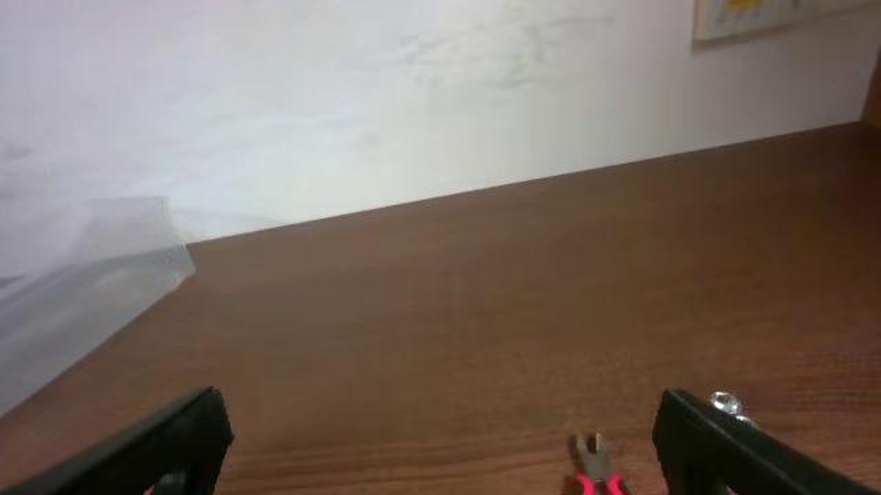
Give the straight-line distance between the pliers at (595, 466) and the tool tip.
Estimated at 19.9 centimeters.
